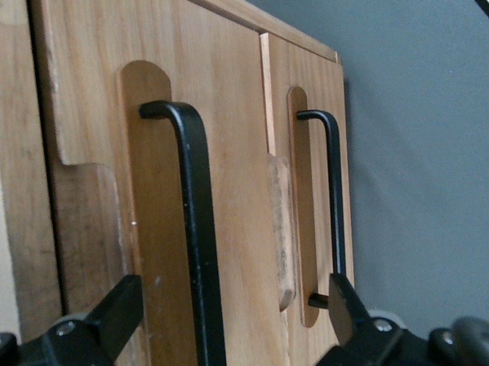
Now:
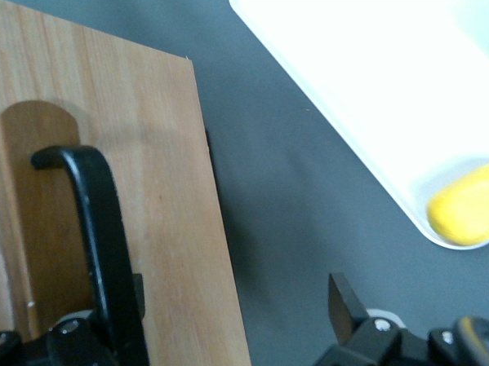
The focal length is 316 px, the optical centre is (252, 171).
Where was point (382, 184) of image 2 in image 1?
out of view
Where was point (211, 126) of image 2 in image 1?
[356, 78]
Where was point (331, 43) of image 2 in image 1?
out of view
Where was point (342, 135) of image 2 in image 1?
out of view
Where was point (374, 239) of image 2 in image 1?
out of view
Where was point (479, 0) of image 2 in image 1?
out of view
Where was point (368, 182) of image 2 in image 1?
out of view
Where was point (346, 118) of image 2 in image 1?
out of view
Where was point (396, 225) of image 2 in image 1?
out of view
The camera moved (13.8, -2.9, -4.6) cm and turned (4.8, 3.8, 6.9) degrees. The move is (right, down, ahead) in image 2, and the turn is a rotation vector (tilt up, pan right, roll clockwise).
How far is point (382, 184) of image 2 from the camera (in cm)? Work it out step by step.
Same point in image 1: out of view, so can't triangulate
Depth by eye ≈ 31.3 cm
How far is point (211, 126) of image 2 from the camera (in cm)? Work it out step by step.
Same point in image 1: (356, 78)
Lens distortion: small
Corrected for the turn = (356, 78) rotated by (-4.8, -3.8, -6.9) degrees = (321, 97)
Shift in x = 321 - 211 = 110 px
Pixels from centre = 321 - 252 = 69 px
Depth = (focal length · move right - pixels from centre · move ahead) / shift = (316 · 13.8 - 69 · (-4.6)) / 110 = (4360.8 - (-317.4)) / 110 = 4678.2 / 110 = 42.5 cm
